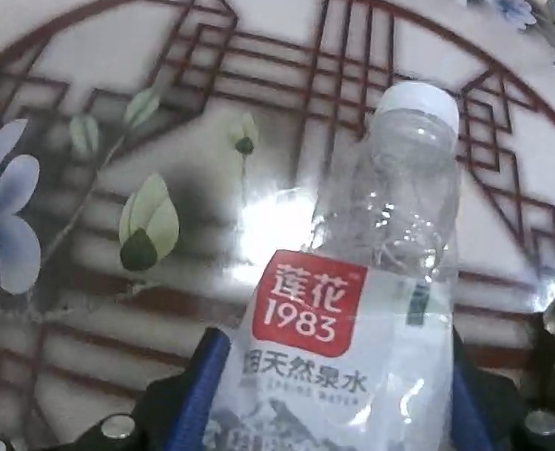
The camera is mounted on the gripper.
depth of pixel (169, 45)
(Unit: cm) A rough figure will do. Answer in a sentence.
From the lens, pixel (169, 45) is about 22cm away.
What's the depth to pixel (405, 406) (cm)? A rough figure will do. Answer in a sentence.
From where the picture was taken, pixel (405, 406) is about 9cm away.
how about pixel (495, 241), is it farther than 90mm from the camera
yes
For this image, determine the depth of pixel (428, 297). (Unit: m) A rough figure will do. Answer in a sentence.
In this image, the depth of pixel (428, 297) is roughly 0.10m.
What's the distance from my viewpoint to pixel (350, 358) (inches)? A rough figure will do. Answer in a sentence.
The distance between the lens and pixel (350, 358) is 4in.
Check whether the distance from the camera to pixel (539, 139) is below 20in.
yes
